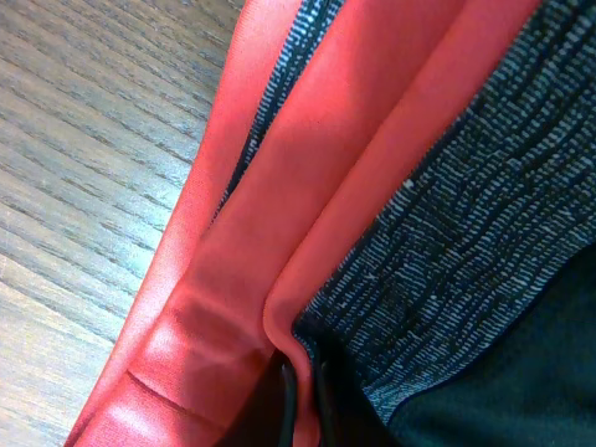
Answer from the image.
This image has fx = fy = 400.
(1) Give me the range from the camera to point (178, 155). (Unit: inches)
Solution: roughly 3.5 in
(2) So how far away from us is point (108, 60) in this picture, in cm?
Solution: roughly 8.3 cm
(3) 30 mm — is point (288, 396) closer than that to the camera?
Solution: no
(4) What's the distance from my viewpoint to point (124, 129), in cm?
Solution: roughly 8.8 cm
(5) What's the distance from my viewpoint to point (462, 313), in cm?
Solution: roughly 9.4 cm
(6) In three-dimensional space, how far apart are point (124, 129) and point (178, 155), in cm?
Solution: roughly 1.3 cm
